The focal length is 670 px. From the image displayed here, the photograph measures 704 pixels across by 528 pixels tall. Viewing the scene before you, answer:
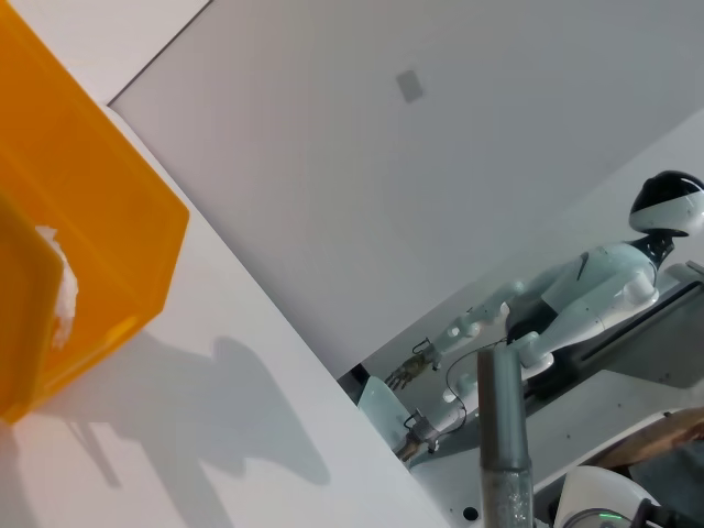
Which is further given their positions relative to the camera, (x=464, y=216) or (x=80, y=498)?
(x=464, y=216)

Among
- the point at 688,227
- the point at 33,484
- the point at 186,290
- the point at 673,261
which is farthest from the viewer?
the point at 673,261

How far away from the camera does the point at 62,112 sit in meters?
0.403

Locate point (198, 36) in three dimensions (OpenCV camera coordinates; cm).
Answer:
(-15.6, -24.7, 72.2)

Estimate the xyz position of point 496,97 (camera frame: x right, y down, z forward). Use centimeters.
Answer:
(15.6, -17.4, 68.8)

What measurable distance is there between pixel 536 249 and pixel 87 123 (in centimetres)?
218.5

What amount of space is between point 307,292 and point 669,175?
1.508m

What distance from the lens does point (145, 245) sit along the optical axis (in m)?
0.412

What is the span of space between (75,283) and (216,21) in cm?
41.9

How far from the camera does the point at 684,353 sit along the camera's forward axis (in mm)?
1829

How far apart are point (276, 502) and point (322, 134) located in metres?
0.388

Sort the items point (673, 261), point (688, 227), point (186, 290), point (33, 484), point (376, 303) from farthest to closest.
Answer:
point (673, 261) → point (688, 227) → point (376, 303) → point (186, 290) → point (33, 484)

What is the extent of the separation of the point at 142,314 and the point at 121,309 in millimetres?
12

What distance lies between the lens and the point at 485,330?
7.717 feet

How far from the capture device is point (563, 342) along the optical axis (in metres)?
1.746

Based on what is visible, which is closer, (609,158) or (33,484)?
(33,484)

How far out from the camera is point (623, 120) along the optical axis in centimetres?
67.5

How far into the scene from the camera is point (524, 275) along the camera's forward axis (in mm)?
2424

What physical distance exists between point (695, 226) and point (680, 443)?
888mm

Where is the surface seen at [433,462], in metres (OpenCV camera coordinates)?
(0.266, 0.581, 1.993)

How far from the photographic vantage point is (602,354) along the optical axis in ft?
6.162

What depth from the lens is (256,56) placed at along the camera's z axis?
71.8cm

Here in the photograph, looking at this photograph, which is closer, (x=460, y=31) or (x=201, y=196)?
(x=460, y=31)
